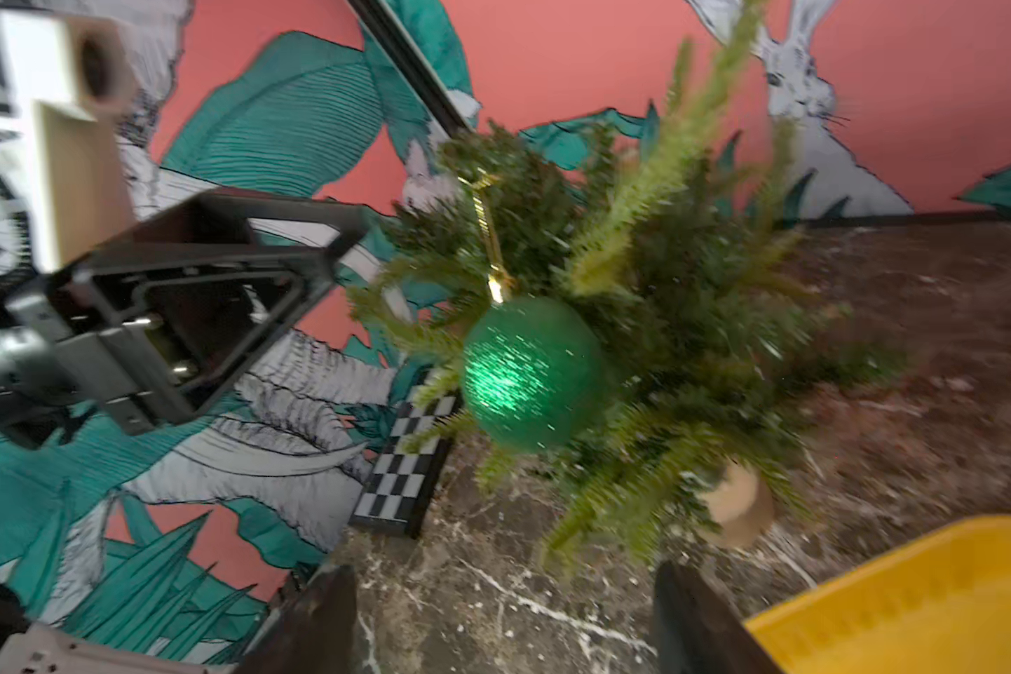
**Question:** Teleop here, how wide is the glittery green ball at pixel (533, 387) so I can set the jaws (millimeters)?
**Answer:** About 55 mm.

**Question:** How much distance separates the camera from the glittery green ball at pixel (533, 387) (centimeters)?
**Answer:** About 17.0 cm.

